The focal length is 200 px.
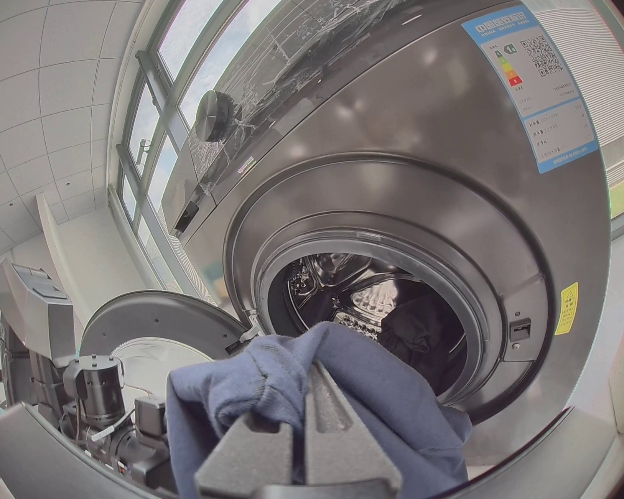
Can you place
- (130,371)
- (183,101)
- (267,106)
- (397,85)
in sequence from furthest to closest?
1. (183,101)
2. (130,371)
3. (267,106)
4. (397,85)

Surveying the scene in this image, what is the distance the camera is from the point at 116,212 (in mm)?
2391

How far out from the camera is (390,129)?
0.405 ft

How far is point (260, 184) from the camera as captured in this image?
0.200 meters

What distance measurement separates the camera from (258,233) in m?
0.248

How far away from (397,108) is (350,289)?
1.676 feet

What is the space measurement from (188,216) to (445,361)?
0.475 metres

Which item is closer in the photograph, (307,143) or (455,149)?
(455,149)

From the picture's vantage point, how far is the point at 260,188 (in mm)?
203

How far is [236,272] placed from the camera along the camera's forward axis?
0.312 m

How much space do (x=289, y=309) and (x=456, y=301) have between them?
0.943 ft

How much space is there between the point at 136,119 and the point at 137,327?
2.729m

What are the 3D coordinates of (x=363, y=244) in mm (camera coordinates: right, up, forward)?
(46, 5, 176)

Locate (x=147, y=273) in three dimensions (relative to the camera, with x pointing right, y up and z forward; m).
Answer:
(-2.794, -0.409, 2.719)

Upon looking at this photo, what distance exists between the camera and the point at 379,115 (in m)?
0.122

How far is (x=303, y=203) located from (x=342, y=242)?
55 millimetres

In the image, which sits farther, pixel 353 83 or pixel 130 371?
pixel 130 371

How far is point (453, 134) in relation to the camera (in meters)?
0.105

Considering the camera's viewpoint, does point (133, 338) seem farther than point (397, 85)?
Yes

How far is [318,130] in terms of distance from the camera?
0.147 meters

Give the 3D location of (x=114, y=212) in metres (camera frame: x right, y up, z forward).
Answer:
(-3.313, 0.648, 2.388)

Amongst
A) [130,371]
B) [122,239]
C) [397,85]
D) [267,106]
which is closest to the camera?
[397,85]

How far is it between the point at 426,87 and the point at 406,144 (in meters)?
0.042
